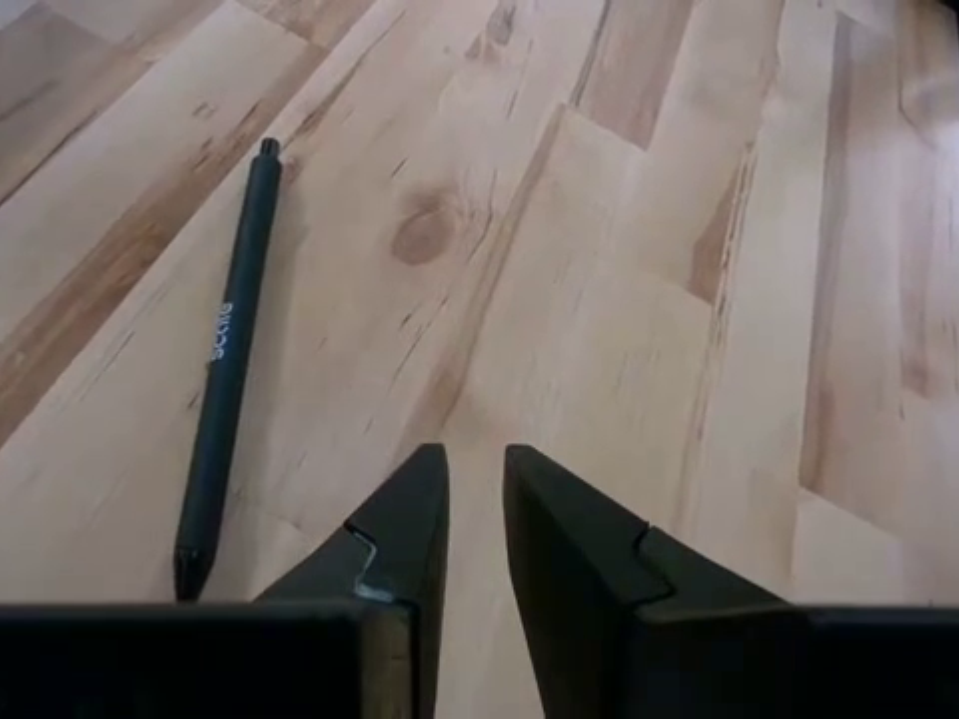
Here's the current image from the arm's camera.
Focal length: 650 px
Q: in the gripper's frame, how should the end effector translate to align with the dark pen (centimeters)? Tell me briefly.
Shift it 6.5 cm left and 0.4 cm up.
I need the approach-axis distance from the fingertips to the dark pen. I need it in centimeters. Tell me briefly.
Roughly 8.0 cm.
